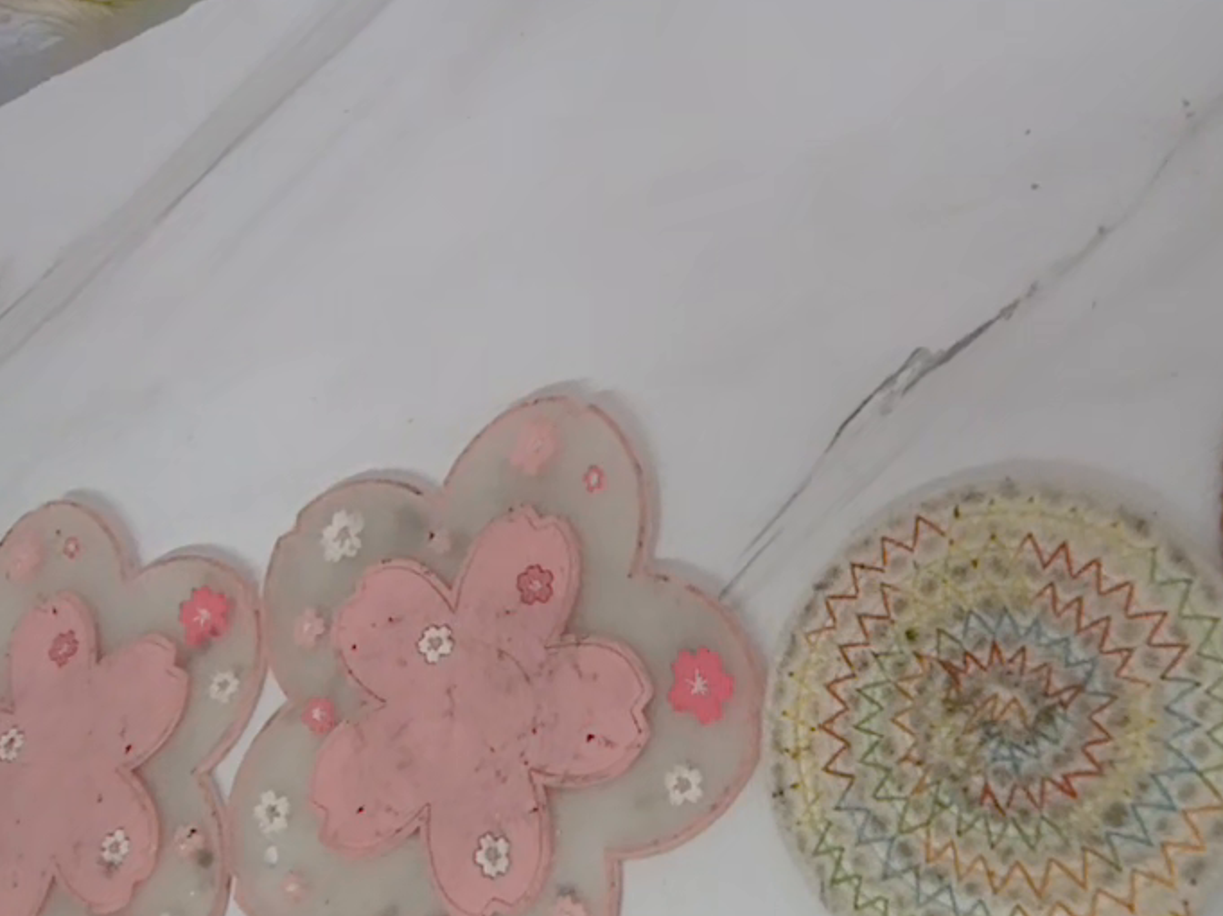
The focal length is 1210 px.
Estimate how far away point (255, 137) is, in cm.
40.2
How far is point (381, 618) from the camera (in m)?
0.330
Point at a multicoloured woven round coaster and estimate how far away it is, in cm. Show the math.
Position in the image: (1020, 737)
Opposite edges: (808, 596), (1218, 879)
Size in pixels = sqrt((1218 - 808)^2 + (879 - 596)^2) = 498 px
True size: about 10.3 cm
Depth = focal length * true size / size in pixels = 1210 * 10.3 / 498 = 25.0 cm
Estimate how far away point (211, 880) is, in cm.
32.9
